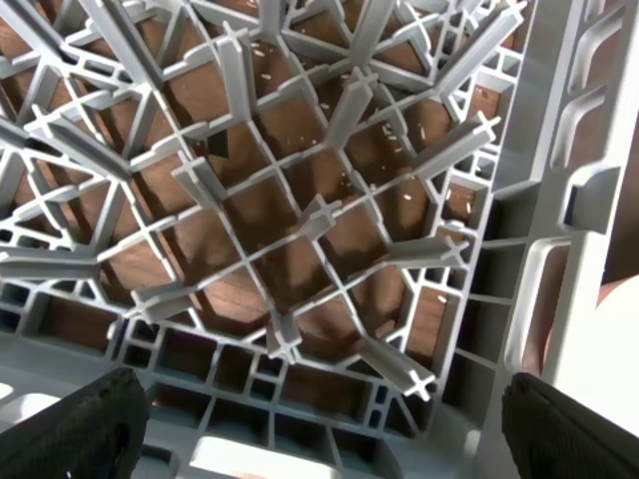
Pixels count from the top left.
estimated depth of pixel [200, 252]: 9.6 in
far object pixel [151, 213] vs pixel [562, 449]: pixel [151, 213]
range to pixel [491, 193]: 10.0 in
